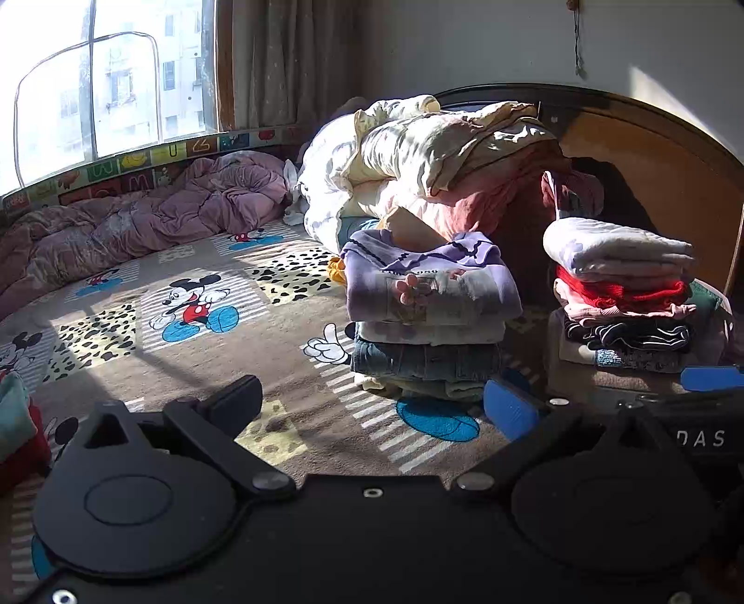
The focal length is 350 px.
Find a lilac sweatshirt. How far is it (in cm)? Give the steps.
Position in the image: (484, 290)
Edges: (345, 275), (512, 280)
Size in the image = sqrt((512 - 345)^2 + (280 - 275)^2) = 167 px
Real size ≈ 22.0 cm
Depth = focal length * real size / size in the image = 350 * 22.0 / 167 = 46.1 cm
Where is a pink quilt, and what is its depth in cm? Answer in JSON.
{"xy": [86, 239], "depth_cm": 104.0}
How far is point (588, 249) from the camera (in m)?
0.375
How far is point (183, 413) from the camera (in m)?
0.082
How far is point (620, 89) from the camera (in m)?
0.724
